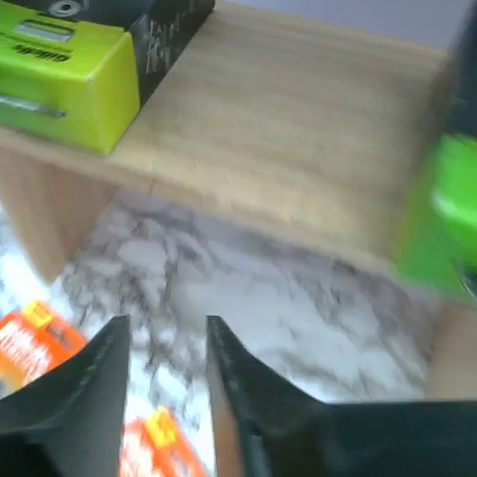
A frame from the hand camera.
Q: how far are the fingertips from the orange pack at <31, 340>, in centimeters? 30
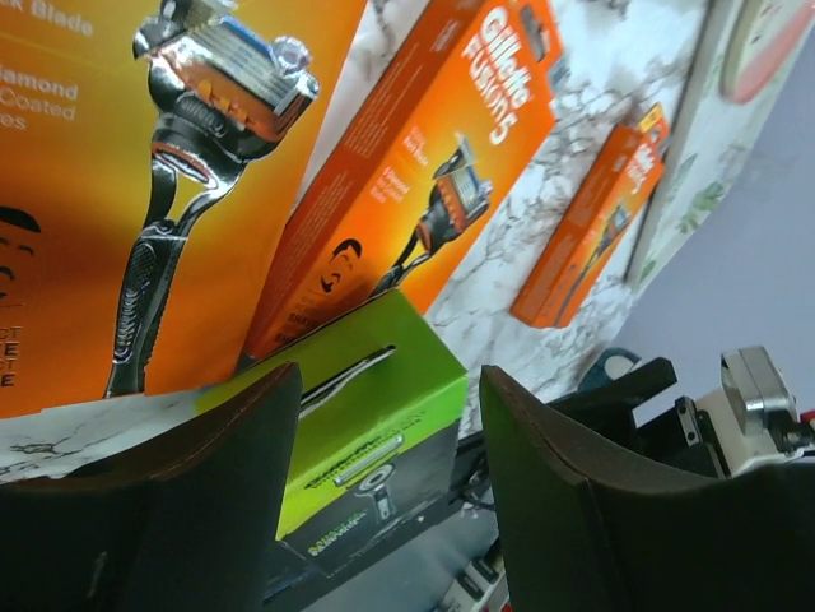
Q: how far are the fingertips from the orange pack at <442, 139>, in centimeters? 11
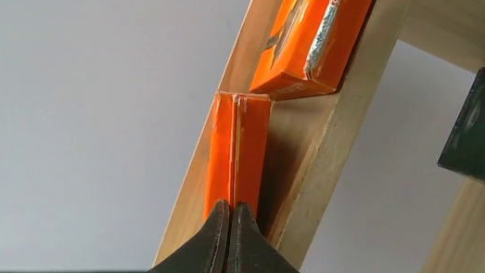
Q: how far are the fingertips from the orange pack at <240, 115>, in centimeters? 4
